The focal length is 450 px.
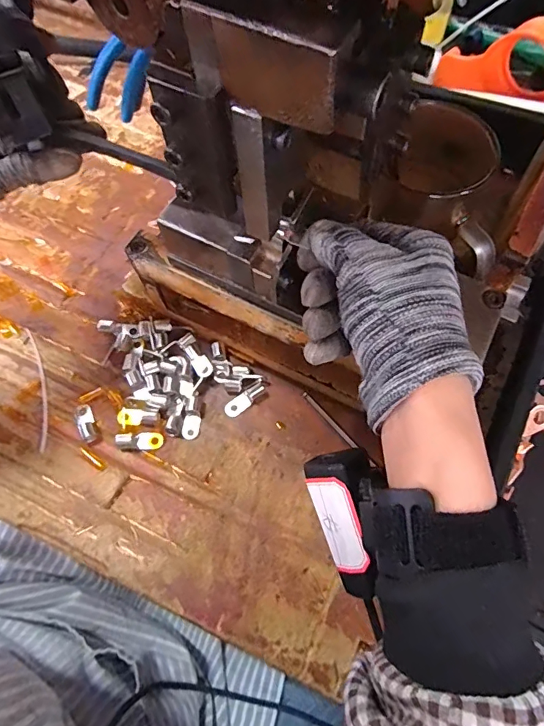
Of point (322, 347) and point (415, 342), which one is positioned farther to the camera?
point (322, 347)

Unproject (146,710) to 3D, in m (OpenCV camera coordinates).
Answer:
(-0.097, 0.270, 0.351)

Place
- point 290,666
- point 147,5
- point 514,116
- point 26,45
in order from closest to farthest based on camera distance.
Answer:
1. point 147,5
2. point 26,45
3. point 290,666
4. point 514,116

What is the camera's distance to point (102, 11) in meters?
0.217

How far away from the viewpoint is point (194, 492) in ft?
1.053

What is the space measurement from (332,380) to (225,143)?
19.3cm

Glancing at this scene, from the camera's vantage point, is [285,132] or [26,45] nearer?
[285,132]

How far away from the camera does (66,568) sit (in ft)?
1.374

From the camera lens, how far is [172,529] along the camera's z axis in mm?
312

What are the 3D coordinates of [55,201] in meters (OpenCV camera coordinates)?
(-0.205, -0.153, 0.440)

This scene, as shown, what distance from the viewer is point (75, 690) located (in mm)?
328

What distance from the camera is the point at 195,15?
147 millimetres

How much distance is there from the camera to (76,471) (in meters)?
0.330

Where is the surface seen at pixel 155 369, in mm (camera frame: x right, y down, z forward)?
(-90, 6, 351)

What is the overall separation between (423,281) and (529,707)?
0.156m

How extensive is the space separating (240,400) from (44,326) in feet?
0.588

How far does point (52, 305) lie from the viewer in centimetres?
39.2

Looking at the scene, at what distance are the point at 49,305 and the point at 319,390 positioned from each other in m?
0.241

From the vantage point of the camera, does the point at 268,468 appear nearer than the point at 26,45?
No

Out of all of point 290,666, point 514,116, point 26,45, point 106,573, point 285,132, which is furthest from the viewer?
point 514,116

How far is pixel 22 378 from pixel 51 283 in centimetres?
8.8

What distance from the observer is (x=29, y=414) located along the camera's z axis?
13.79 inches

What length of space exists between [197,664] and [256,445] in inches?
10.34
